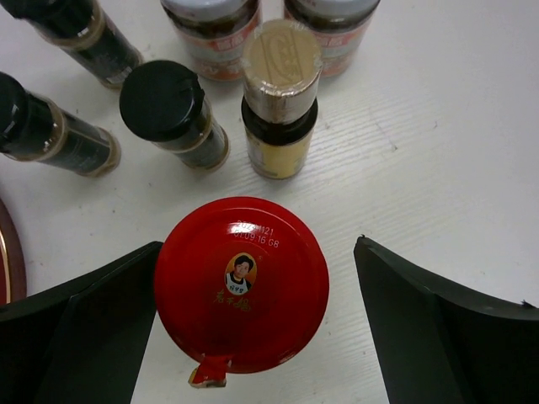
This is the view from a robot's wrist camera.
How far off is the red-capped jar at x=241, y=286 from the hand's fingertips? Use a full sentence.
Measured at the fingertips, my distance to the red-capped jar at x=241, y=286 is 4.2 centimetres.

